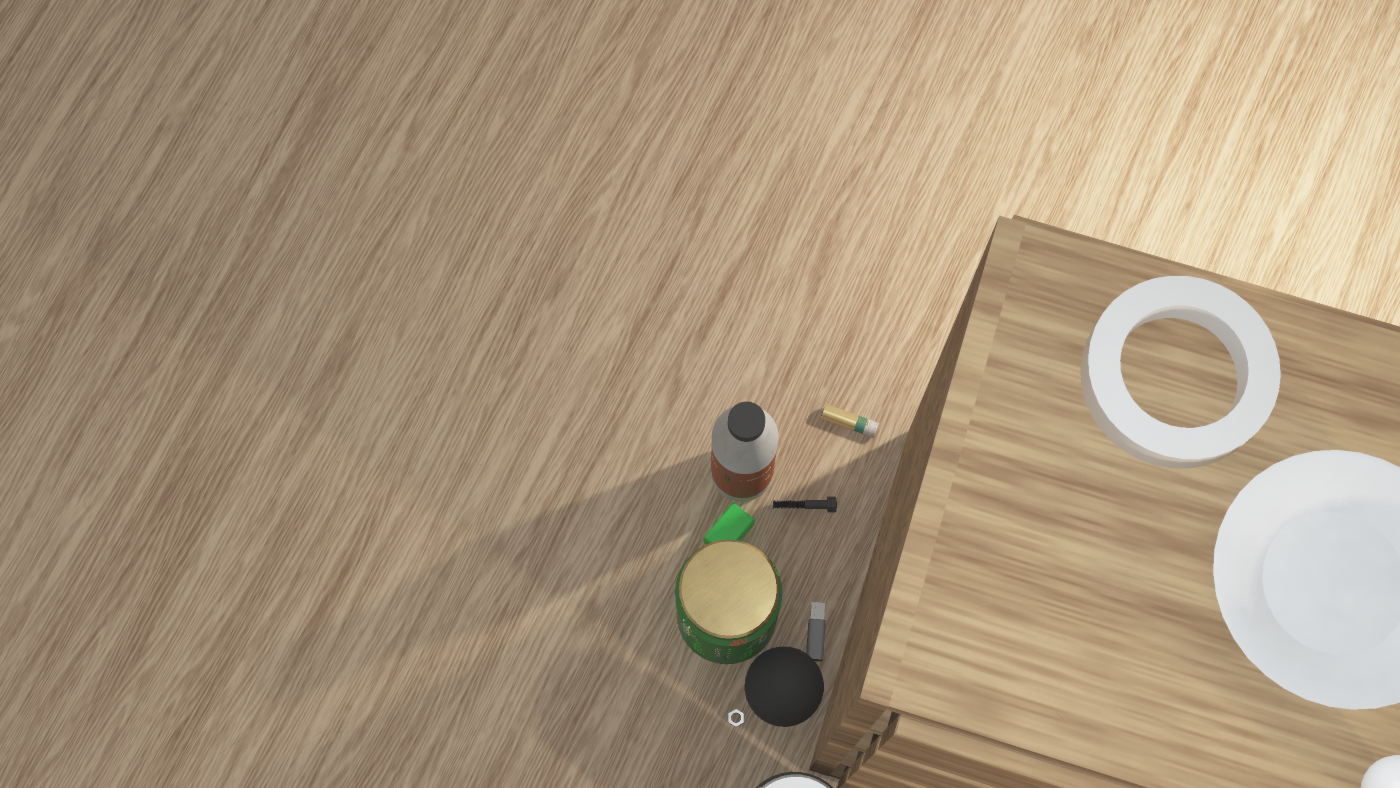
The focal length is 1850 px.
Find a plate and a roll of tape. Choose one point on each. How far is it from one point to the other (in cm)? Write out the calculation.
Plate: pixel (1317, 577), depth ≈ 108.4 cm
Roll of tape: pixel (1214, 317), depth ≈ 111.1 cm
Gap in the image plane ≈ 16.2 cm
Depth gap = 111.1 − 108.4 = 2.7 cm
Total distance = √(gap in the image plane² + depth gap²) = √(16.2² + 2.7²) = 16.4 cm
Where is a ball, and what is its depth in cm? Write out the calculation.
Location: (784, 686)
Edge pixels: (784, 646), (784, 726)
Size in pixels = 726 − 646 = 80 px
Real size ≈ 6.5 cm
Distance = focal length × real size ÷ size in pixels = 1850 × 6.5 ÷ 80 = 150.3 cm
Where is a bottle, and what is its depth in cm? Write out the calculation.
Location: (743, 452)
Edge pixels: (711, 446), (775, 456)
Size in pixels = √((775 − 711)² + (456 − 446)²) = 65 px
Real size ≈ 5.3 cm
Distance = focal length × real size ÷ size in pixels = 1850 × 5.3 ÷ 65 = 150.8 cm
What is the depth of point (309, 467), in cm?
164.2
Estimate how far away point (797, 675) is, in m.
1.527
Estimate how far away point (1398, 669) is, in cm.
106.0
